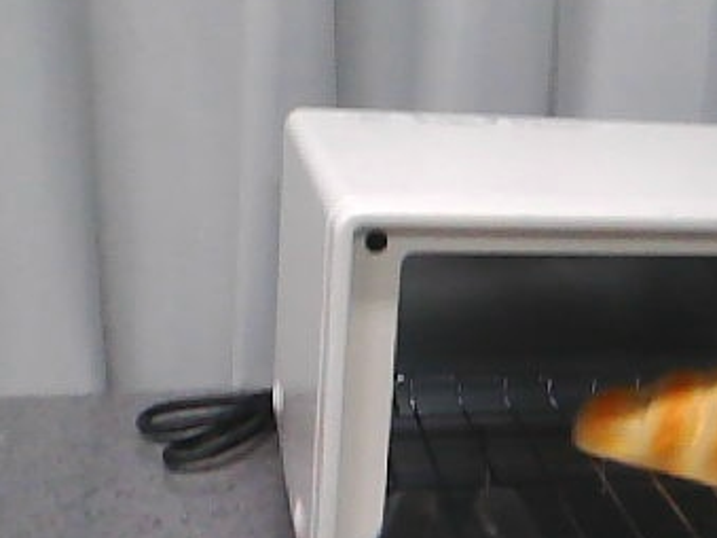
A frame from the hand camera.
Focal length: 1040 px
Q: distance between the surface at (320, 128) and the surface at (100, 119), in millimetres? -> 208 mm
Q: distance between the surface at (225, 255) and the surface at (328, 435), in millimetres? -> 322 mm
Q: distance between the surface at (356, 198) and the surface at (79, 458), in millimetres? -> 308 mm
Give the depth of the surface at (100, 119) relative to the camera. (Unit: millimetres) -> 647 mm
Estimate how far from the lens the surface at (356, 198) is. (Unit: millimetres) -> 360 mm
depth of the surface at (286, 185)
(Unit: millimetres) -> 514 mm
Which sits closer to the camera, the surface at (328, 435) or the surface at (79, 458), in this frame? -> the surface at (328, 435)
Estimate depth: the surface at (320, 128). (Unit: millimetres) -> 491 mm
